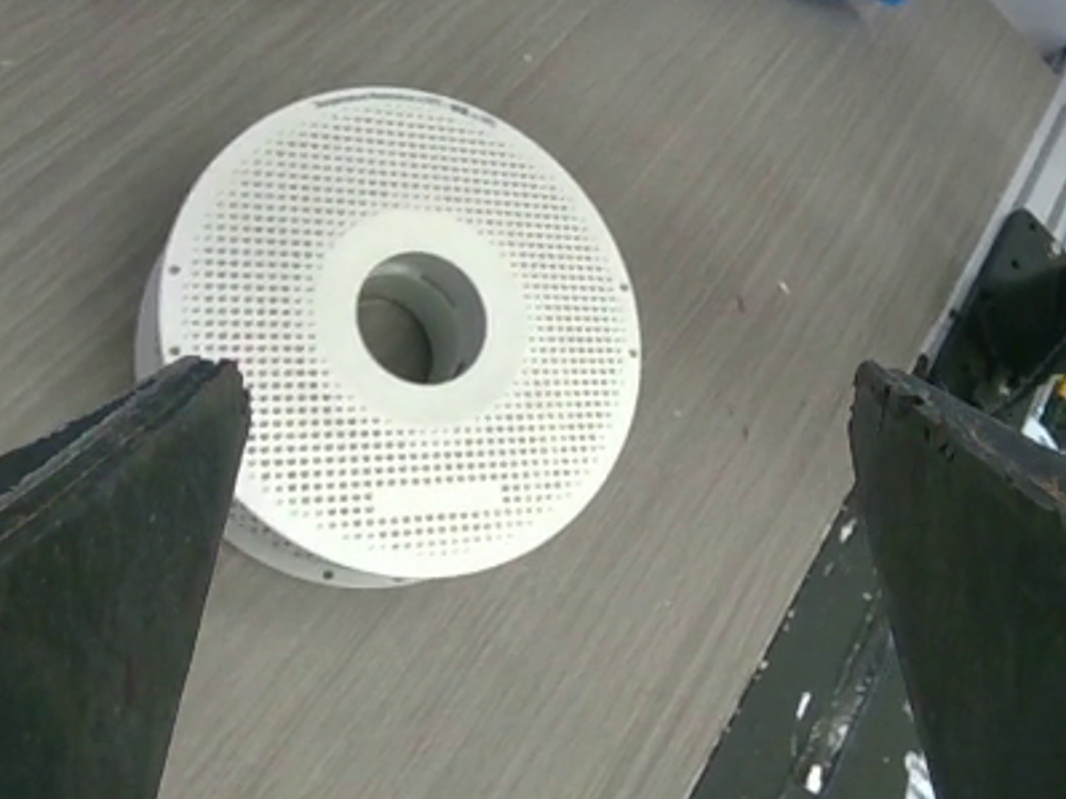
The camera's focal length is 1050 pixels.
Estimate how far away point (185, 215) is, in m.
0.382
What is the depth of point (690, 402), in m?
0.544
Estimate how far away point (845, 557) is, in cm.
55.8
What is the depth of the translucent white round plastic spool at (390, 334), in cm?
40.5
